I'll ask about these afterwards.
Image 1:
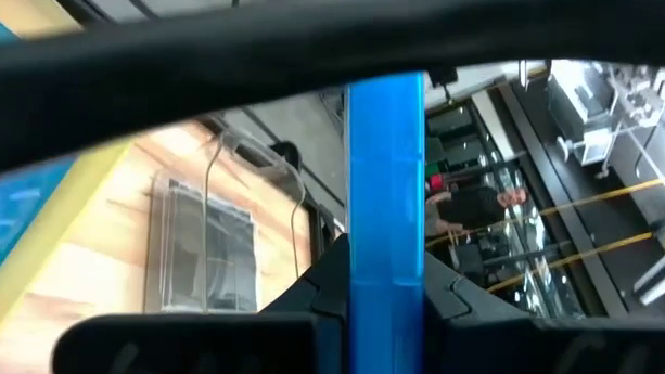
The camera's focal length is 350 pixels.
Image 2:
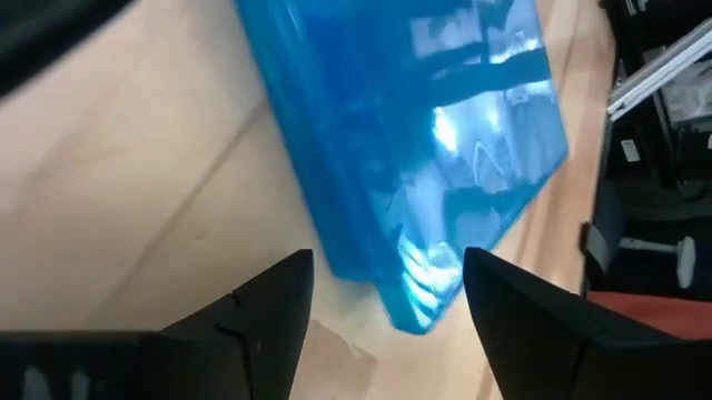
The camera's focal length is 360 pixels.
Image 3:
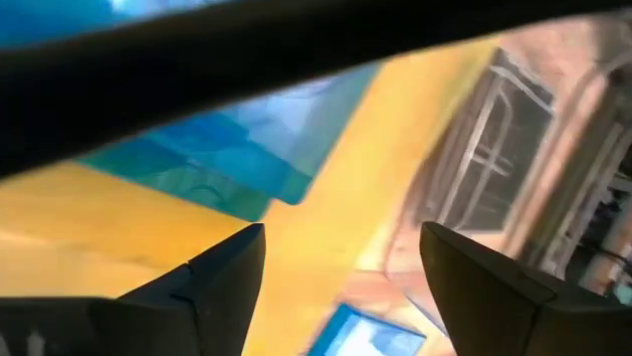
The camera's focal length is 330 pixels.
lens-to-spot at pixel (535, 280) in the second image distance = 0.08 m
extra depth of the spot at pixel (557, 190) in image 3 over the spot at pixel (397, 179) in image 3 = 0.24 m
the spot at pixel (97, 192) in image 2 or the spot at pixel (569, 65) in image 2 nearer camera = the spot at pixel (97, 192) in image 2
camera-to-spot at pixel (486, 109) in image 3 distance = 0.25 m
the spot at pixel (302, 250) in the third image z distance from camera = 0.21 m
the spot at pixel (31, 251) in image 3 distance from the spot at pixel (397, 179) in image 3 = 0.21 m
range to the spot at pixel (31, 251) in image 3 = 0.13 m
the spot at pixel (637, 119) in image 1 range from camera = 3.26 m
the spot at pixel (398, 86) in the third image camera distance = 0.21 m
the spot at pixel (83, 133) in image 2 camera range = 0.08 m
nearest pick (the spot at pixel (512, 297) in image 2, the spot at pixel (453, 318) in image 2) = the spot at pixel (512, 297) in image 2
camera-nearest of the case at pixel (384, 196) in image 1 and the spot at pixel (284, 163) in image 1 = the case at pixel (384, 196) in image 1
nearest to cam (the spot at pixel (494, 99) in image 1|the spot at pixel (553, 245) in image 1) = the spot at pixel (553, 245) in image 1
